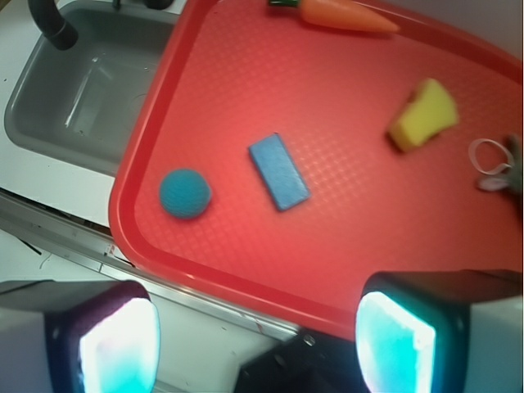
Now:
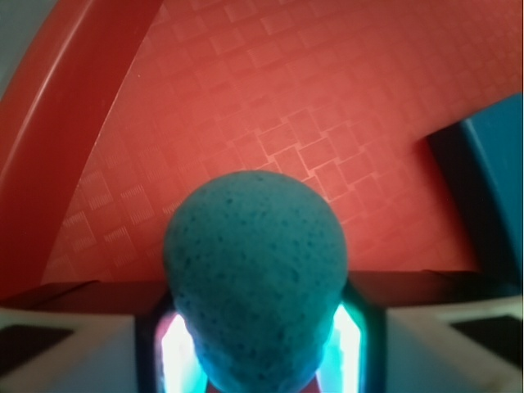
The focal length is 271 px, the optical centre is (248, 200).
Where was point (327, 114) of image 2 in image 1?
[215, 148]
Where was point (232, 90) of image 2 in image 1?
[185, 143]
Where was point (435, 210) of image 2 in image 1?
[253, 177]
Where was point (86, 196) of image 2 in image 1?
[143, 178]
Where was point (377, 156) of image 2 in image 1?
[232, 161]
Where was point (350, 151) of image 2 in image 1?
[223, 160]
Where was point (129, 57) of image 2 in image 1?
[154, 136]
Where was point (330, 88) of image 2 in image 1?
[216, 140]
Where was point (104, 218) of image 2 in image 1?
[149, 184]
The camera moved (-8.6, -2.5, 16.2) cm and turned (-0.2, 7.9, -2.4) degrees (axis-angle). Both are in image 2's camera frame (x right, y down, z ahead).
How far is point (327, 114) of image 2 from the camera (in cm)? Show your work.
Match in image 1: (215, 148)
Lens distortion: small
With the camera's turn undone = (215, 148) rotated by (0.2, -7.9, 2.4) degrees = (178, 143)
Disparity in x = 178 - 327 = -149 px
Pixels from centre = 178 - 248 = -70 px
Depth = (focal length × move right - pixels from centre × move ahead) / disparity = (271 × (-8.6) - (-70) × 16.2) / (-149) = (-2330.6 - (-1134)) / (-149) = -1196.6 / (-149) = 8.0 cm
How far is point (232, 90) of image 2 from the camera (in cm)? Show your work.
Match in image 1: (185, 143)
Lens distortion: small
With the camera's turn undone = (185, 143) rotated by (0.2, -7.9, 2.4) degrees = (147, 136)
Disparity in x = 147 - 232 = -85 px
Pixels from centre = 147 - 248 = -101 px
Depth = (focal length × move right - pixels from centre × move ahead) / disparity = (271 × (-8.6) - (-101) × 16.2) / (-85) = (-2330.6 - (-1636.2)) / (-85) = -694.4 / (-85) = 8.2 cm
